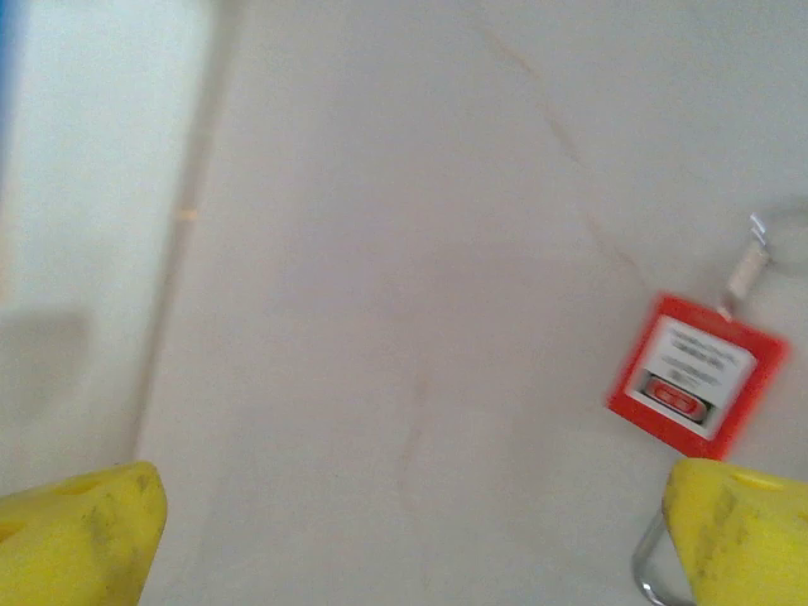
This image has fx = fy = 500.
**With pixel columns counted from the left edge, is the centre column minus the tiny thin silver-grey metal key seen at (x=759, y=230)'s column positive or negative? Format: JSON**
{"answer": "negative"}

**If you read the image row by row starting at the top edge, which of the small square red plastic padlock seen at (x=695, y=375) or the tiny thin silver-grey metal key seen at (x=759, y=230) comes up first? Format: JSON**
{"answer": "the tiny thin silver-grey metal key"}

**Which side of the frame should the arm head for if it wants to touch the tiny thin silver-grey metal key seen at (x=759, y=230): left or right? Format: JSON**
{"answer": "right"}

